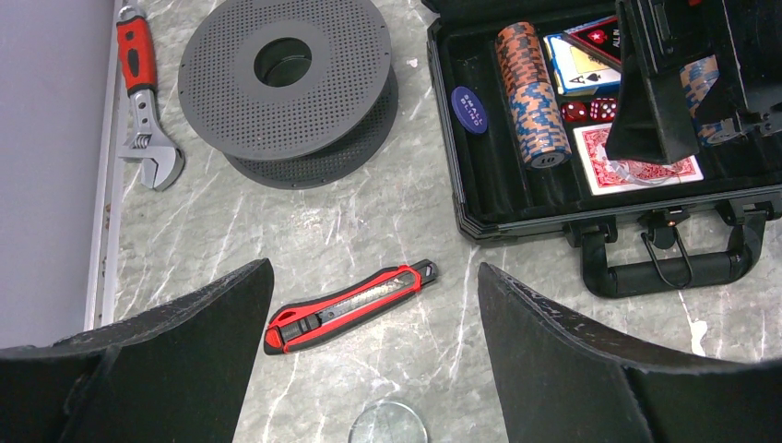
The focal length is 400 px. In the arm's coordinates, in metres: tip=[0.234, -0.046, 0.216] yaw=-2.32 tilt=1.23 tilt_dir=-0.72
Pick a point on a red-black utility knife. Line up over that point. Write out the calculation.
Red-black utility knife: at (350, 305)
Going straight down, the gripper lands at: (404, 323)
Offset right in the image ≈ -0.045 m
Offset up in the image ≈ 0.014 m
Image right, in the arm's axes = (cos(yaw), sin(yaw)) = (cos(-2.32), sin(-2.32)) = (-0.681, -0.732)
Image up, in the arm's axes = (-sin(yaw), cos(yaw)) = (0.732, -0.681)
Move = offset right × image right + offset up × image up = -0.045 × (-0.681, -0.732) + 0.014 × (0.732, -0.681) = (0.041, 0.023) m
Target = tip + move = (0.234, -0.046) + (0.041, 0.023) = (0.275, -0.023) m
Length of the move = √(0.041² + 0.023²) = 0.047 m
Lined up before the move (within 0.02 m)? 0.047 ≥ 0.02, so no
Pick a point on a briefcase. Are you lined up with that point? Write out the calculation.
Briefcase: at (450, 139)
Going straight down, the gripper lands at: (404, 323)
Offset right in the image ≈ 0.042 m
Offset up in the image ≈ 0.146 m
Image right, in the arm's axes = (cos(yaw), sin(yaw)) = (cos(-2.32), sin(-2.32)) = (-0.681, -0.732)
Image up, in the arm's axes = (-sin(yaw), cos(yaw)) = (0.732, -0.681)
Move = offset right × image right + offset up × image up = 0.042 × (-0.681, -0.732) + 0.146 × (0.732, -0.681) = (0.078, -0.130) m
Target = tip + move = (0.234, -0.046) + (0.078, -0.130) = (0.312, -0.176) m
Length of the move = √(0.078² + (-0.130)²) = 0.152 m
Lined up (within 0.02 m)? 0.152 ≥ 0.02, so no
